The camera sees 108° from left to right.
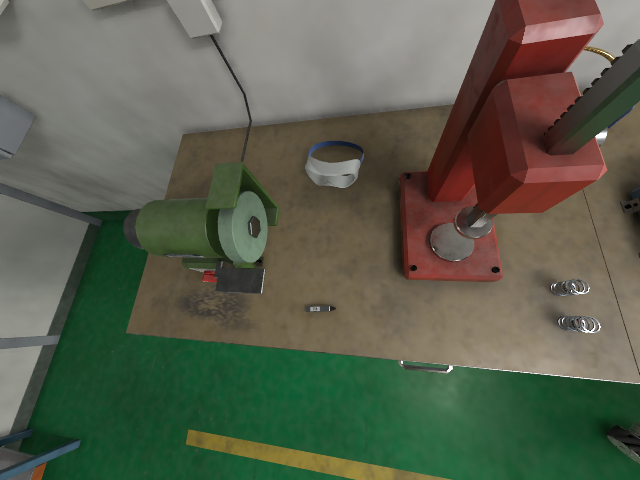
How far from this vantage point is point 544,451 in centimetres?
101.0

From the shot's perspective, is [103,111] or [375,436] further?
[375,436]

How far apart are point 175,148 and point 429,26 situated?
0.985 meters

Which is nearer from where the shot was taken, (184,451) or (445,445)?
(445,445)

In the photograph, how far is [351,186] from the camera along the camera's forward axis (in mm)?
686

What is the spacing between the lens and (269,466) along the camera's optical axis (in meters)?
1.191

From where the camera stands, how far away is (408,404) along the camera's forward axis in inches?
45.50

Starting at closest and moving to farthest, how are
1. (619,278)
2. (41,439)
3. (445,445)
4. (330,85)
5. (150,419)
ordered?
(619,278) → (330,85) → (445,445) → (150,419) → (41,439)

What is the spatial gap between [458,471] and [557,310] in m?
1.045

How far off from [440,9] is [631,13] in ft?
1.279

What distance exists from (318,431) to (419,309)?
1066mm

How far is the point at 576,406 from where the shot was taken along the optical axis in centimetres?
103.4

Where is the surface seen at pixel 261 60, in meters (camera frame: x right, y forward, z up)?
(-0.155, 0.622, 0.477)

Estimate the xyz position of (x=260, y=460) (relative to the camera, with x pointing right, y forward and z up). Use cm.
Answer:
(-30.7, 120.7, -113.7)

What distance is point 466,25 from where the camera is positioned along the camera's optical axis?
1.711 feet

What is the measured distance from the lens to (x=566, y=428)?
1019 millimetres

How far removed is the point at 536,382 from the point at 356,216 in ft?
4.053

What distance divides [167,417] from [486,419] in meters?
1.693

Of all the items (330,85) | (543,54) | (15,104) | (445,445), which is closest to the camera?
(543,54)

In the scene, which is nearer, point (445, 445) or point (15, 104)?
point (15, 104)

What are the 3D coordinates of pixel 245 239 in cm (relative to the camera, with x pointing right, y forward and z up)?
(-15.3, 48.2, 0.1)

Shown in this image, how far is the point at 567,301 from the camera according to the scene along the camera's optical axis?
0.500m

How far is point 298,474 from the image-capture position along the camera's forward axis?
1.157 metres
